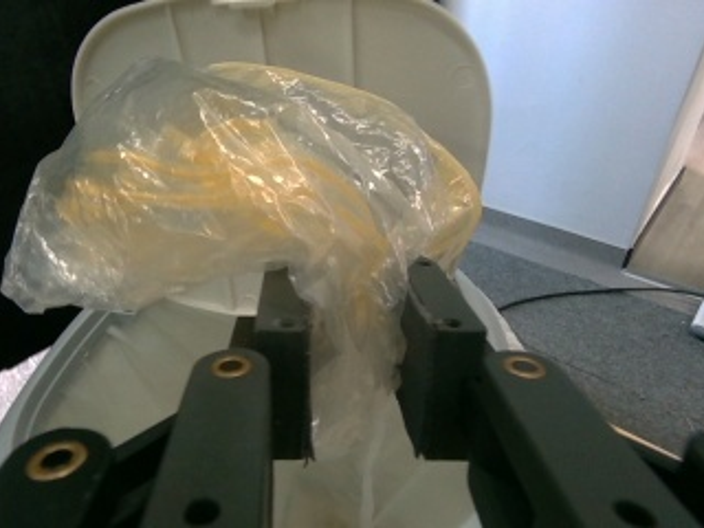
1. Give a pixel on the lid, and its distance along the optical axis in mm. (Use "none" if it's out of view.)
(359, 42), 173mm
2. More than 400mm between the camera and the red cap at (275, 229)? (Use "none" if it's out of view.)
none
